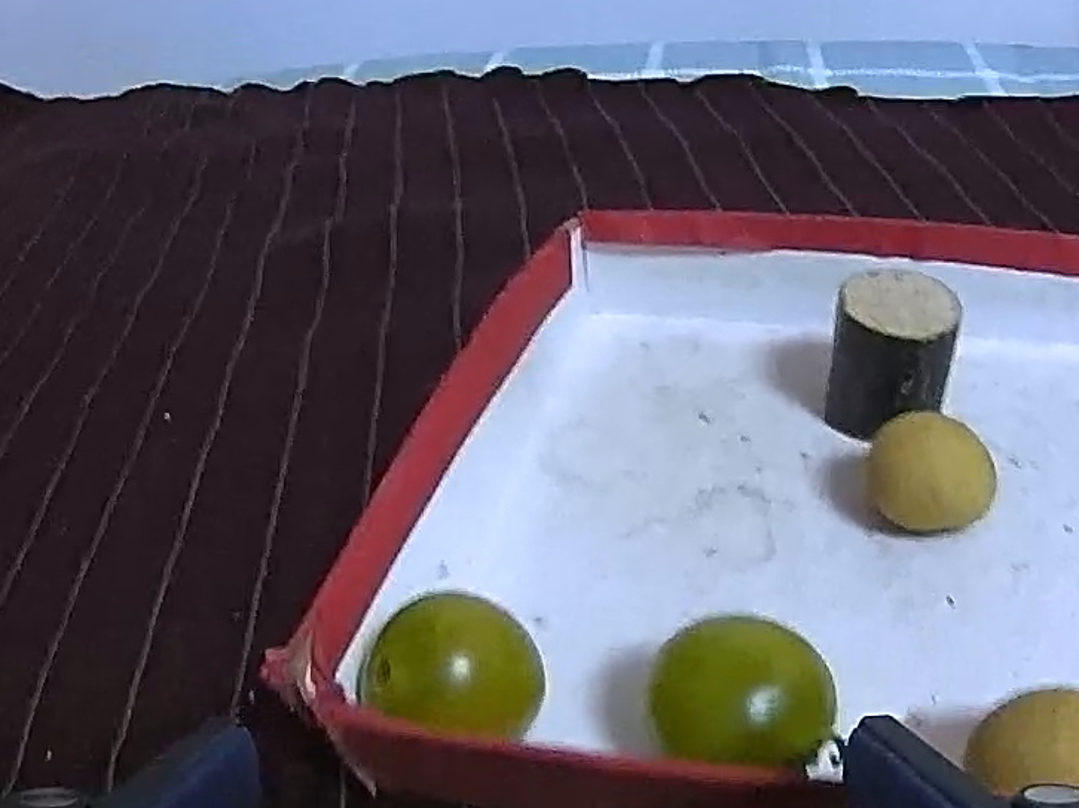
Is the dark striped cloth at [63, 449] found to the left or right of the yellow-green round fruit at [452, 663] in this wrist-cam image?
Left
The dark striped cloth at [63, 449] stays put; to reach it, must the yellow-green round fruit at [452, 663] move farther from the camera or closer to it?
Farther
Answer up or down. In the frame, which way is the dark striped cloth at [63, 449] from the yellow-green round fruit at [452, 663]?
Up
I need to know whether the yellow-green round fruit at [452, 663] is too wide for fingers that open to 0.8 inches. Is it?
Yep
